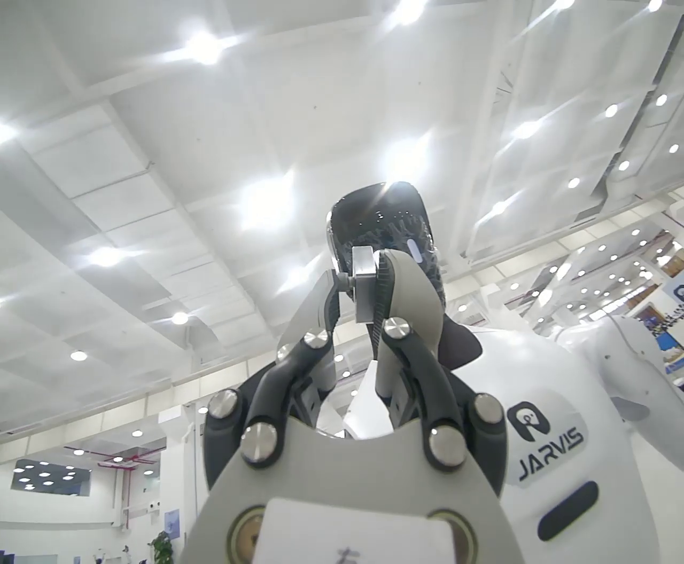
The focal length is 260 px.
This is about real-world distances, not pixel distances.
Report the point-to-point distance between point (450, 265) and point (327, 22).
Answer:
about 4.93 meters
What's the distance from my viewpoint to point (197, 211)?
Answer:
about 3.89 meters
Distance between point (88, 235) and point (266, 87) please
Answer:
about 3.53 meters
